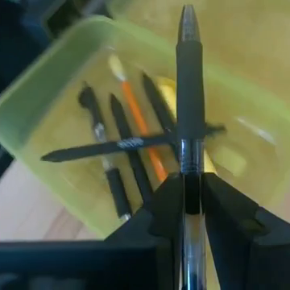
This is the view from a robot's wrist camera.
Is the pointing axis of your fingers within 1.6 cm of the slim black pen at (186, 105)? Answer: No.
